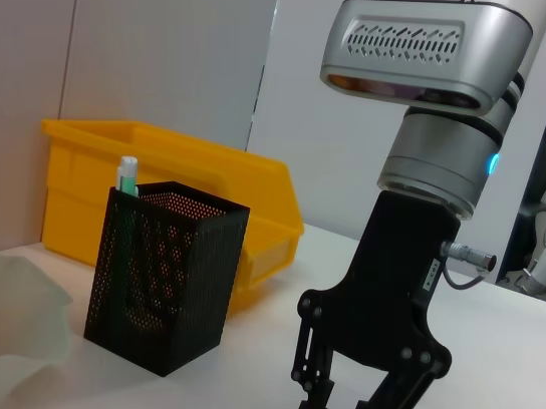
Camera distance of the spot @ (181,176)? 19.6 inches
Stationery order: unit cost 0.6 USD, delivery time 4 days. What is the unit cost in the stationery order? The unit cost is 0.6 USD.
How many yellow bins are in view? One yellow bin
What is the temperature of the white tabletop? I can't tell the tabletop's temperature from a photo.
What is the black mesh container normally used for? Holding pens and pencils
